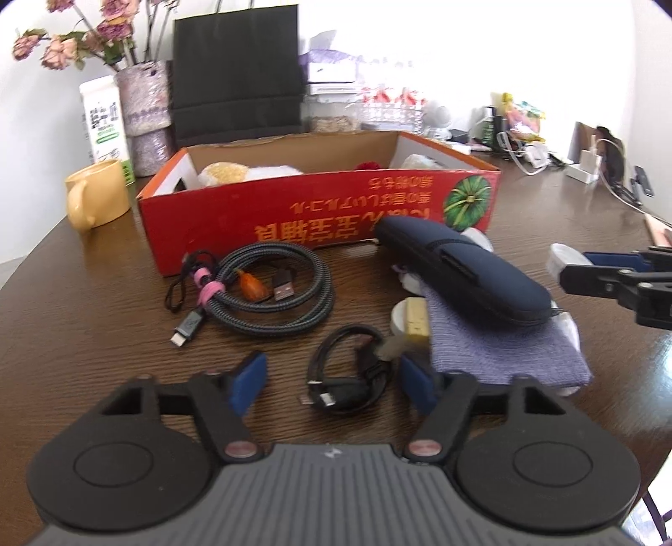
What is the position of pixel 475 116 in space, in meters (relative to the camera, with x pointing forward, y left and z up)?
(0.760, -0.412, 0.477)

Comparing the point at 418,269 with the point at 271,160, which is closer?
the point at 418,269

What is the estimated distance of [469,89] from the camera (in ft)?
2.32

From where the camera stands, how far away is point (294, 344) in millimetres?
184

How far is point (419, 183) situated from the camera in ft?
0.83

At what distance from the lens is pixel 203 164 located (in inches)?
15.49

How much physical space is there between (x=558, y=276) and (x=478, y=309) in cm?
7.1

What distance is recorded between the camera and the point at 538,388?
0.08 meters

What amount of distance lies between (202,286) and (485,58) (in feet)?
3.11

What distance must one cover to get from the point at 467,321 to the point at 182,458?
0.504ft

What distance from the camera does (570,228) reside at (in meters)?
0.35

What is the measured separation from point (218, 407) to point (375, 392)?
0.291 ft

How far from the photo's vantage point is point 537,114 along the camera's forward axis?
75.9 cm

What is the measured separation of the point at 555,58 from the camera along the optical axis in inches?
26.43

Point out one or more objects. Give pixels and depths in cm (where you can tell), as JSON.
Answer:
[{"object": "braided grey cable", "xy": [269, 290]}, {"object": "small coiled black cable", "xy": [347, 378]}, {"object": "yellow mug", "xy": [97, 193], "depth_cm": 31.9}, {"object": "dark blue case", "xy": [458, 269], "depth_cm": 16.5}, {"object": "purple cloth pouch", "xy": [504, 353], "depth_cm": 14.5}]

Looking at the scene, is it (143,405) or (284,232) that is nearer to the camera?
(143,405)

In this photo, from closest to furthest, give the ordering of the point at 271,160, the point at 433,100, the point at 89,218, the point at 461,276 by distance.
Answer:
1. the point at 461,276
2. the point at 89,218
3. the point at 271,160
4. the point at 433,100

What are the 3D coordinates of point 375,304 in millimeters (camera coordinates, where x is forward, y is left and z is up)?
(214, -28, -16)
